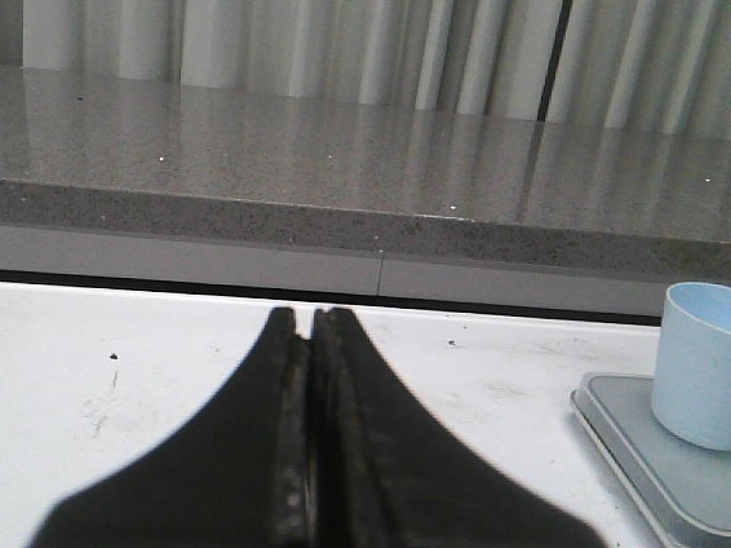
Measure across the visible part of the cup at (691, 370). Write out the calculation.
True size ~ 10.0 cm
Edges: (691, 282), (691, 442)
Size in the image = 442 - 282 = 160 px
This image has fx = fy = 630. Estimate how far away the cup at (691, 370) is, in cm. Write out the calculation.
Depth = focal length * true size / size in the image = 630 * 10.0 / 160 = 39.4 cm
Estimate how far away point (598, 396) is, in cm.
43.6
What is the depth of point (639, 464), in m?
0.374
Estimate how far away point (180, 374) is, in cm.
46.8
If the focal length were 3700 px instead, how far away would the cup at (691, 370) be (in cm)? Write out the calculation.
Depth = focal length * true size / size in the image = 3700 * 10.0 / 160 = 231.2 cm
